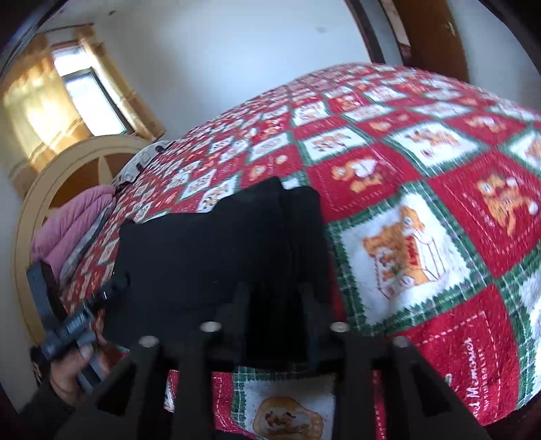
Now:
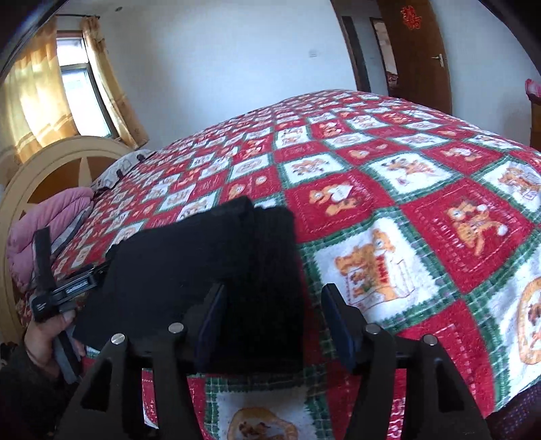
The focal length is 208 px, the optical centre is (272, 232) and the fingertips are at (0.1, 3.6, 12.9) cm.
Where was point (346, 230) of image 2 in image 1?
[371, 208]
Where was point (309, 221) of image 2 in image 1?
[334, 200]
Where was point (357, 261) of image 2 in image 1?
[385, 241]
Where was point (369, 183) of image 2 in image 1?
[393, 157]
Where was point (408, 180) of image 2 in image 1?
[433, 152]
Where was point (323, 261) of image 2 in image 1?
[350, 242]
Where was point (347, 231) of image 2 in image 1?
[373, 209]
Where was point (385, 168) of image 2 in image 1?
[409, 139]
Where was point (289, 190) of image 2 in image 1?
[311, 167]
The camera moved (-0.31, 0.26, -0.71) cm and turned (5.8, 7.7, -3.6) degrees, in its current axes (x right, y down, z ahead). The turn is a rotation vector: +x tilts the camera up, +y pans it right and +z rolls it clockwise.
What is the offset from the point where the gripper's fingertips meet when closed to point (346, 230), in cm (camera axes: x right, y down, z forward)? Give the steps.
In image 1: (371, 208)
Lens distortion: small
With the camera's turn undone = (371, 208) rotated by (-5.8, -7.7, 3.6) degrees = (339, 235)
Shift in x = 339 - 346 = -7 px, too small to triangulate
Depth by eye: about 16.2 cm
Right of the camera: about 6.0 cm
Down from the camera: about -0.2 cm
From the fingertips = (right, down, depth) - fingertips = (6.0, -0.2, 16.2) - (0.1, 3.6, 12.9) = (5.9, -3.8, 3.3) cm
Would the fingertips close on that exact spot? no
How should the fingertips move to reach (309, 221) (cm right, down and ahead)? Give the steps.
In image 1: (334, 200)
Lens distortion: small
With the camera's turn undone = (334, 200) rotated by (-5.8, -7.7, 3.6) degrees = (305, 225)
Shift in x = 305 - 309 = -4 px, too small to triangulate
Depth by eye: about 18.8 cm
Right of the camera = (x - centre x) * depth / focal length = (309 - 272) * 18.8 / 208 = 3.3 cm
Down from the camera = (y - centre y) * depth / focal length = (221 - 232) * 18.8 / 208 = -1.0 cm
From the fingertips = (right, down, depth) - fingertips = (3.3, -1.0, 18.8) - (0.1, 3.6, 12.9) = (3.2, -4.6, 5.9) cm
Would the fingertips close on that exact spot? no
